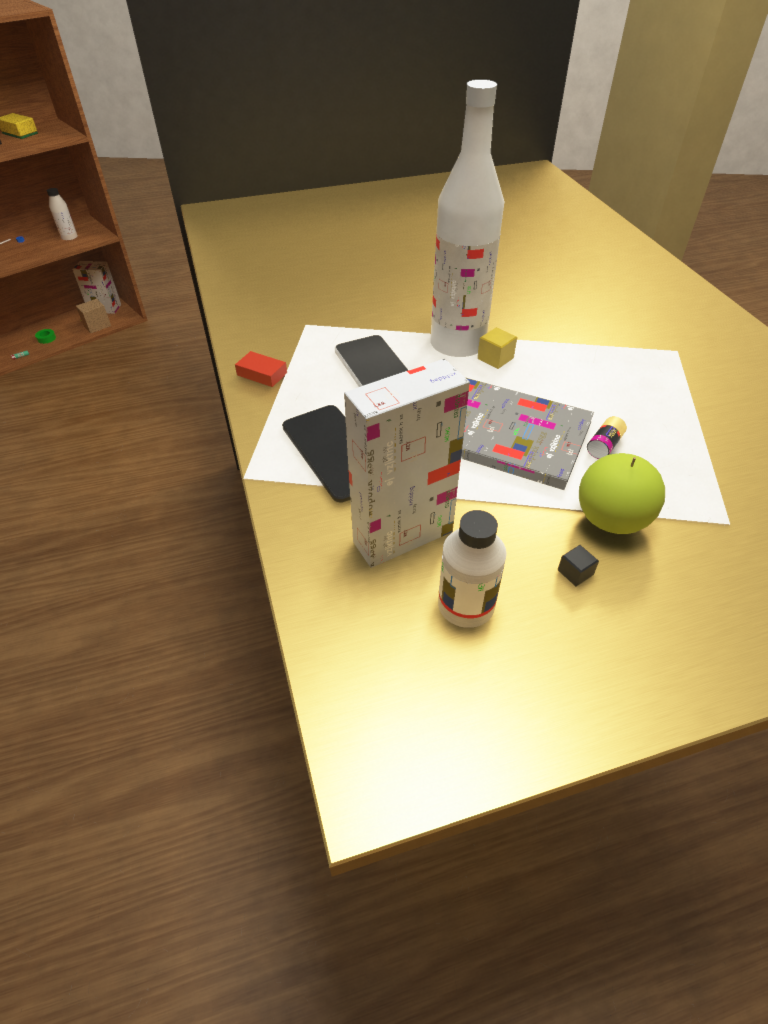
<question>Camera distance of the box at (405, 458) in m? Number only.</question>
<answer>0.535</answer>
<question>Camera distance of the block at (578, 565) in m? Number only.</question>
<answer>0.588</answer>
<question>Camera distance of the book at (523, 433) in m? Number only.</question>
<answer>0.724</answer>
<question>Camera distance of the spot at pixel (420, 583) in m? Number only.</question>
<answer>0.605</answer>
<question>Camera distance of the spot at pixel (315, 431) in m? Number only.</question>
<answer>0.738</answer>
